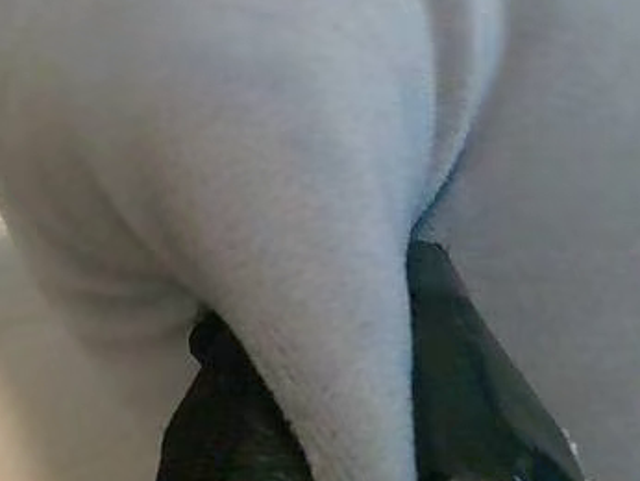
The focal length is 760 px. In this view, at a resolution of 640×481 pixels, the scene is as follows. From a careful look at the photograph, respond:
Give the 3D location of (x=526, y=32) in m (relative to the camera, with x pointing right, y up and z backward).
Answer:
(0.031, 0.031, -0.113)

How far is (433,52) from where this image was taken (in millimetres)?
99

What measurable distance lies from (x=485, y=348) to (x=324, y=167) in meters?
0.021

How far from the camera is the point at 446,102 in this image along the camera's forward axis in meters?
0.099

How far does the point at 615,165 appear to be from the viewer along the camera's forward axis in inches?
4.23

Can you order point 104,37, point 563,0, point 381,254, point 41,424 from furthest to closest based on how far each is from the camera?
1. point 41,424
2. point 563,0
3. point 104,37
4. point 381,254

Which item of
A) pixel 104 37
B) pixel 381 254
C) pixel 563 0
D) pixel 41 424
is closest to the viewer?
pixel 381 254

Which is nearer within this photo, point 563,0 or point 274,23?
point 274,23

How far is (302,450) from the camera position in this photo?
0.202 feet

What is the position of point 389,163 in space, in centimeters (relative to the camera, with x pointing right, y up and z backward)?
(0.7, 0.7, -7.3)

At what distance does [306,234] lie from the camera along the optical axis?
0.063m

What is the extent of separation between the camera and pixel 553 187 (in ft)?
0.349

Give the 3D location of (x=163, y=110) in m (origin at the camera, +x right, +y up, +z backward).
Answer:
(-0.015, 0.013, -0.073)

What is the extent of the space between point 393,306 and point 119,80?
40 millimetres

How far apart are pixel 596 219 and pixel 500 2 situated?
0.115ft

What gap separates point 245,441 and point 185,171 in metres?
0.025

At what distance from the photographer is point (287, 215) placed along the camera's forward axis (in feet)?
0.210

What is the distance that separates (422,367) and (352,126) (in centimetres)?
2.3

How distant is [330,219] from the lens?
0.211 ft

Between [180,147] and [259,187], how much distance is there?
0.034 ft

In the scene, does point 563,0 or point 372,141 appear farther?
point 563,0

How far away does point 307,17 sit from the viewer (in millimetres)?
80

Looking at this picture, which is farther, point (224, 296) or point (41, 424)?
point (41, 424)
